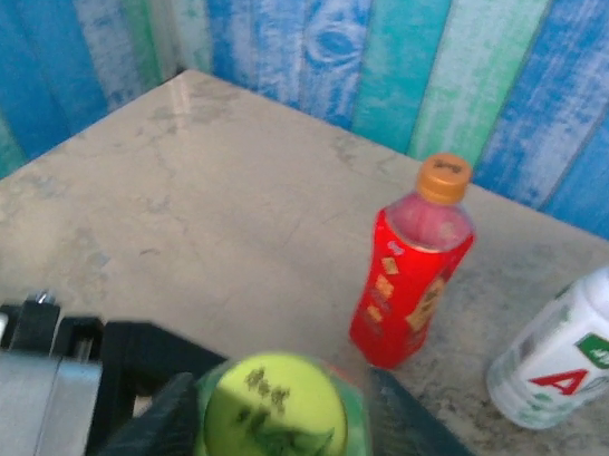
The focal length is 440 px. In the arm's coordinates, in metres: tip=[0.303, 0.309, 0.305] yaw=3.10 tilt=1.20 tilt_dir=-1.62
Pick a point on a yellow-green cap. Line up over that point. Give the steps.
Yellow-green cap: pixel (274, 427)
Going straight down, the gripper lands at: (283, 394)
Error right in the image: about -0.002 m
Error up in the image: about -0.009 m
Image right, in the arm's axes = (cos(yaw), sin(yaw)) = (cos(3.10), sin(3.10)) = (-0.999, 0.042)
Image up, in the arm's axes = (-sin(yaw), cos(yaw)) = (-0.042, -0.999)
Move = error right * image right + error up * image up = -0.002 * (-0.999, 0.042) + (-0.009) * (-0.042, -0.999) = (0.002, 0.009) m
Goal = tip + move = (0.303, 0.309) + (0.002, 0.009) = (0.305, 0.318) m
Distance to move = sqrt(0.002^2 + 0.009^2) = 0.009 m
Lined up already (within 0.02 m)? 0.009 < 0.02, so yes
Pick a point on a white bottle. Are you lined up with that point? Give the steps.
White bottle: pixel (572, 355)
Going straight down, the gripper lands at: (283, 394)
Error right in the image: about 0.195 m
Error up in the image: about 0.098 m
Image right, in the arm's axes = (cos(yaw), sin(yaw)) = (cos(3.10), sin(3.10)) = (-0.999, 0.042)
Image up, in the arm's axes = (-sin(yaw), cos(yaw)) = (-0.042, -0.999)
Move = error right * image right + error up * image up = 0.195 * (-0.999, 0.042) + 0.098 * (-0.042, -0.999) = (-0.199, -0.090) m
Goal = tip + move = (0.303, 0.309) + (-0.199, -0.090) = (0.104, 0.219) m
Distance to move = sqrt((-0.199)^2 + (-0.090)^2) = 0.218 m
Lined up (within 0.02 m)? 0.218 >= 0.02, so no
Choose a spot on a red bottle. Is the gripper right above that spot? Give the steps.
Red bottle: pixel (411, 282)
Going straight down, the gripper lands at: (283, 394)
Error right in the image: about 0.091 m
Error up in the image: about 0.145 m
Image right, in the arm's axes = (cos(yaw), sin(yaw)) = (cos(3.10), sin(3.10)) = (-0.999, 0.042)
Image up, in the arm's axes = (-sin(yaw), cos(yaw)) = (-0.042, -0.999)
Move = error right * image right + error up * image up = 0.091 * (-0.999, 0.042) + 0.145 * (-0.042, -0.999) = (-0.097, -0.141) m
Goal = tip + move = (0.303, 0.309) + (-0.097, -0.141) = (0.206, 0.168) m
Distance to move = sqrt((-0.097)^2 + (-0.141)^2) = 0.171 m
Lined up (within 0.02 m)? 0.171 >= 0.02, so no
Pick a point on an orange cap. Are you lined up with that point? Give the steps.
Orange cap: pixel (443, 178)
Going straight down, the gripper lands at: (283, 394)
Error right in the image: about 0.096 m
Error up in the image: about 0.163 m
Image right, in the arm's axes = (cos(yaw), sin(yaw)) = (cos(3.10), sin(3.10)) = (-0.999, 0.042)
Image up, in the arm's axes = (-sin(yaw), cos(yaw)) = (-0.042, -0.999)
Move = error right * image right + error up * image up = 0.096 * (-0.999, 0.042) + 0.163 * (-0.042, -0.999) = (-0.103, -0.159) m
Goal = tip + move = (0.303, 0.309) + (-0.103, -0.159) = (0.200, 0.150) m
Distance to move = sqrt((-0.103)^2 + (-0.159)^2) = 0.189 m
Lined up (within 0.02 m)? 0.189 >= 0.02, so no
